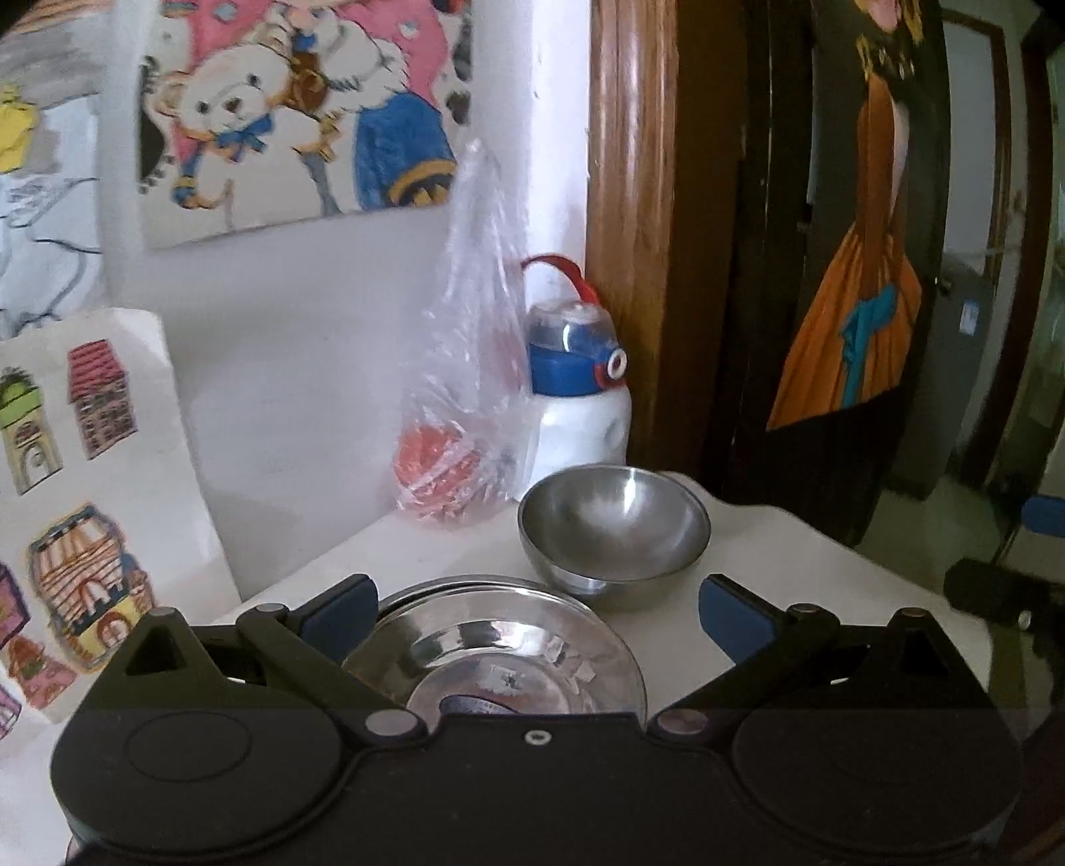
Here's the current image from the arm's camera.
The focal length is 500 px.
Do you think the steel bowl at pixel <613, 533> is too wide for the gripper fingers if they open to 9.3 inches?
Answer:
No.
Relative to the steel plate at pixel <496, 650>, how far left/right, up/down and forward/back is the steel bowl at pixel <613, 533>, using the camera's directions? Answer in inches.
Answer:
3.1 to the right; 2.2 up; 3.1 forward
